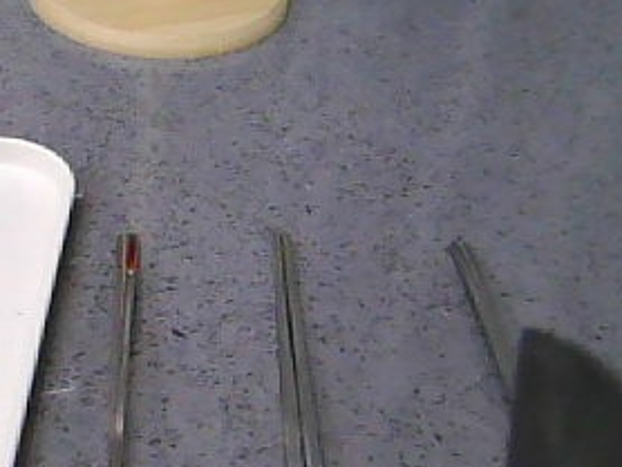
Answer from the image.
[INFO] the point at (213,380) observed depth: 40cm
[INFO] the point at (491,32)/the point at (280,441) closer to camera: the point at (280,441)
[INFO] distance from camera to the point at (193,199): 48cm
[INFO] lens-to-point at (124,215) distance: 46cm
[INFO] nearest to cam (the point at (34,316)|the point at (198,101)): the point at (34,316)
